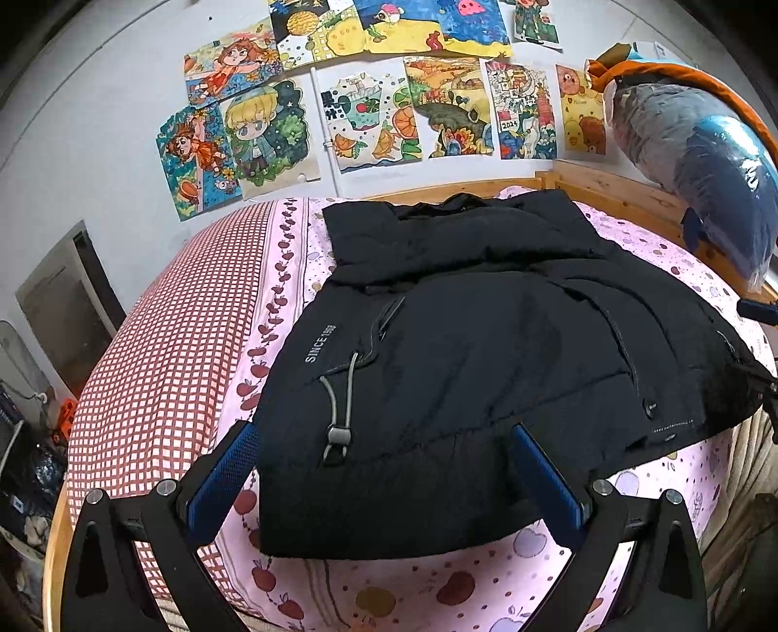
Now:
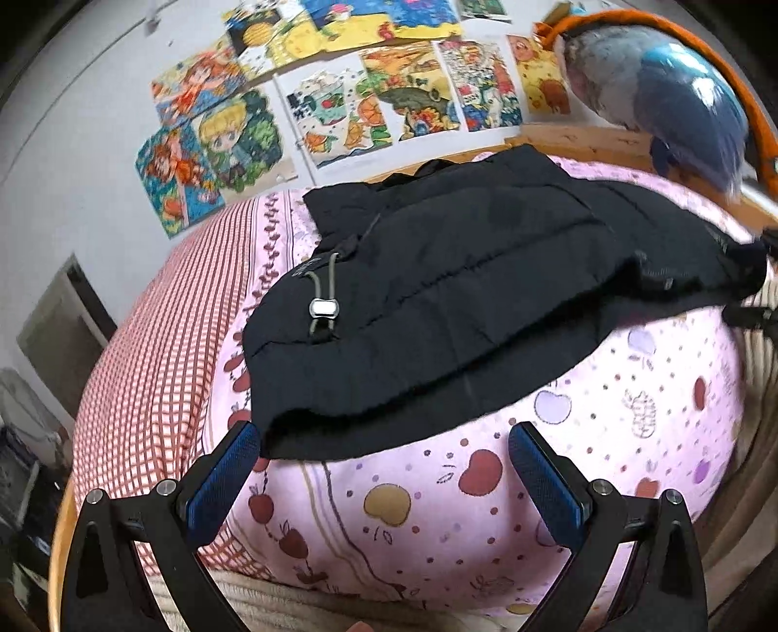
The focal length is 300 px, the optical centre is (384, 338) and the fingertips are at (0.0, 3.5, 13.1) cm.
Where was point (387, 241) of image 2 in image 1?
[409, 355]
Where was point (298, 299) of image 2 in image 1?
[313, 412]
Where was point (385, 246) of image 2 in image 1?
[407, 366]
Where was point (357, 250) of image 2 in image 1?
[377, 356]
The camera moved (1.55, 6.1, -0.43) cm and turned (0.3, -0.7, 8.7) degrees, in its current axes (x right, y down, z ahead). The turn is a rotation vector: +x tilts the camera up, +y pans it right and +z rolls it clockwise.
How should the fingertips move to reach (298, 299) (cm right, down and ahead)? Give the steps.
In image 1: (313, 412)
Lens distortion: small
Without the rotation = (313, 412) rotated by (-0.3, 0.7, -8.7) degrees = (329, 423)
Disparity in y = 423 - 299 = 124 px
Pixels from centre = 423 - 338 = 85 px
Depth = (focal length * move down - pixels from centre * move ahead) / disparity = (300 * 6.1 - 85 * (-0.43)) / 124 = (1830 - (-36.55)) / 124 = 1866.55 / 124 = 15.1 cm
Right of the camera: about -4.5 cm
Down from the camera: about -2.0 cm
From the fingertips = (right, down, depth) - fingertips = (-4.5, -2.0, 15.1) - (0.0, 3.5, 13.1) = (-4.5, -5.5, 2.0) cm
Between the fingers? no
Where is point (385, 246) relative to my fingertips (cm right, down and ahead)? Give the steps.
In image 1: (407, 366)
Lens distortion: small
Without the rotation = (407, 366) rotated by (-0.3, 0.7, -8.7) degrees = (415, 364)
Disparity in y = 364 - 246 = 118 px
Pixels from centre = 364 - 338 = 26 px
Depth = (focal length * move down - pixels from centre * move ahead) / disparity = (300 * 6.1 - 26 * (-0.43)) / 118 = (1830 - (-11.18)) / 118 = 1841.18 / 118 = 15.6 cm
Right of the camera = (x - centre x) * depth / focal length = (385 - 384) * 15.6 / 300 = 0.1 cm
Down from the camera = (y - centre y) * depth / focal length = (246 - 338) * 15.6 / 300 = -4.8 cm
From the fingertips = (right, down, depth) - fingertips = (0.1, -4.8, 15.6) - (0.0, 3.5, 13.1) = (0.1, -8.3, 2.5) cm
Between the fingers? no
